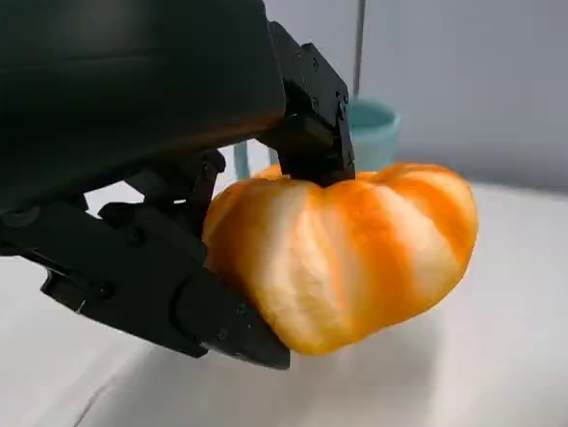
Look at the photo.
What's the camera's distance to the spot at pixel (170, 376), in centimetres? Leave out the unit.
19.1
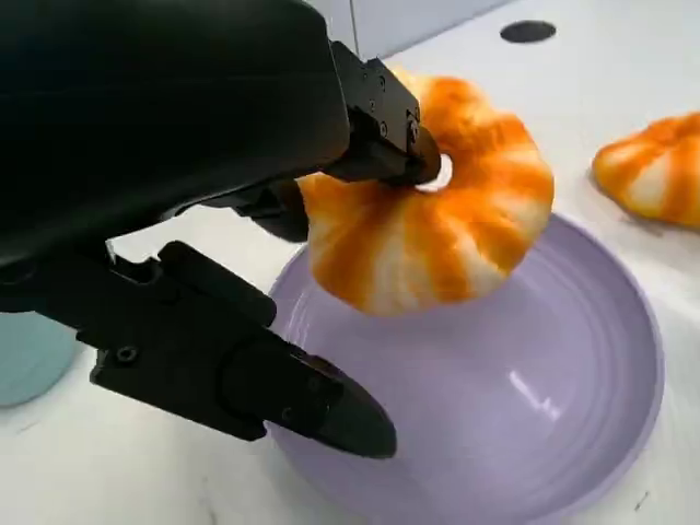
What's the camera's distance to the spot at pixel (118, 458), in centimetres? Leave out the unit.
23.1
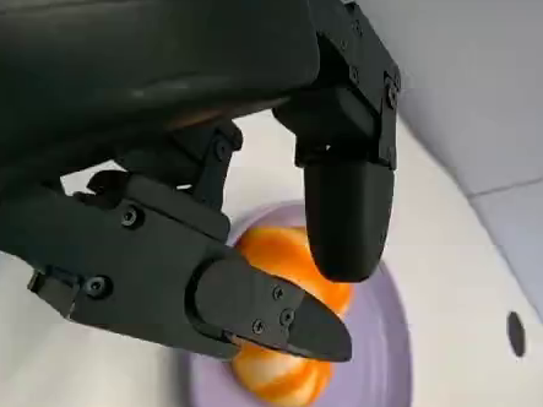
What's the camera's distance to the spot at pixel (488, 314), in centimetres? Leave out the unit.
54.1
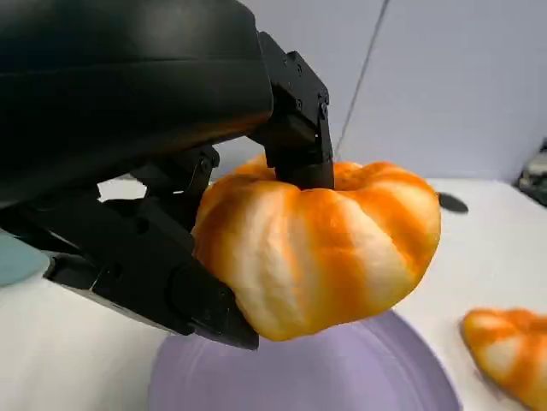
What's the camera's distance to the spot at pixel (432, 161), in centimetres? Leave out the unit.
55.8
